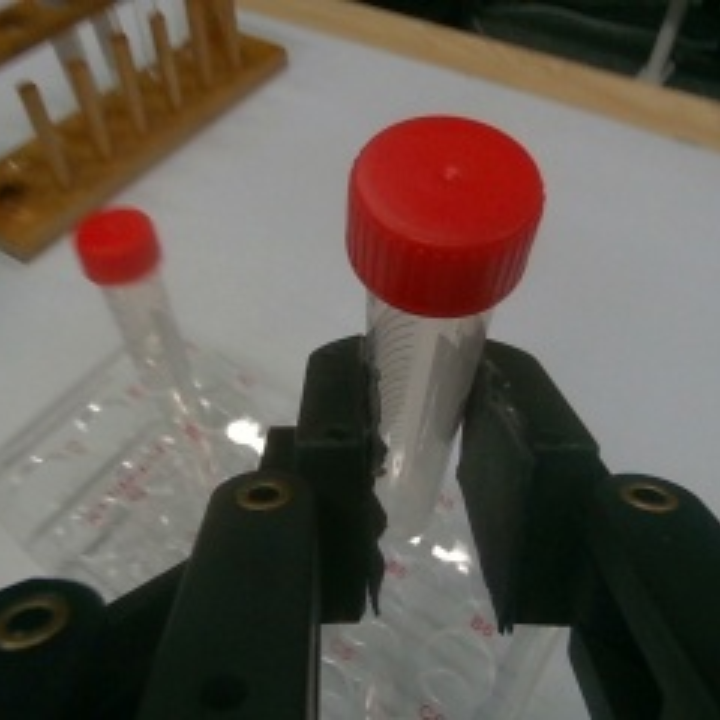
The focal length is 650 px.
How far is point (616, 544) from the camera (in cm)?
6.5
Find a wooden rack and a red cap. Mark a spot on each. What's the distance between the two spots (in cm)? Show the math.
Wooden rack: pixel (16, 202), depth ≈ 34.7 cm
Red cap: pixel (421, 232), depth ≈ 6.2 cm
Difference in the image plane ≈ 20.0 cm
Depth difference = 34.7 - 6.2 = 28.5 cm
Total distance = sqrt(difference in the image plane^2 + depth difference^2) = sqrt(20.0^2 + 28.5^2) = 34.8 cm
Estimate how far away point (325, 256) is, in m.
0.343
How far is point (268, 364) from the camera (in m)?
0.299
